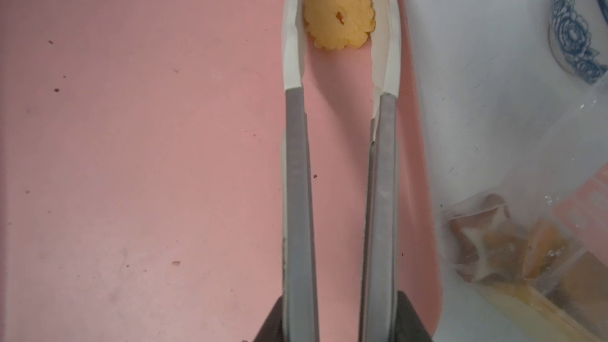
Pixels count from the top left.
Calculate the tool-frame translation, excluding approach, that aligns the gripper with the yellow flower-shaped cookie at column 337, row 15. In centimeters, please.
Shift 0.7 cm to the right and 8.5 cm up.

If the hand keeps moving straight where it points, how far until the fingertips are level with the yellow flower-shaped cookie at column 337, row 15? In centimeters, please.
About 11.6 cm along the axis.

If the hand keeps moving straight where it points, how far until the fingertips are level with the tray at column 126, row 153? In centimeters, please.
About 6.2 cm along the axis.

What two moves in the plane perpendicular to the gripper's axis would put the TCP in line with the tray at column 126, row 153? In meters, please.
The in-plane displacement from the gripper axis to the tray at column 126, row 153 amounts to 0.103 m to the left and 0.026 m up.

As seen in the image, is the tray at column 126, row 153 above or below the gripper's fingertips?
The tray at column 126, row 153 appears above the gripper's fingertips in the image.

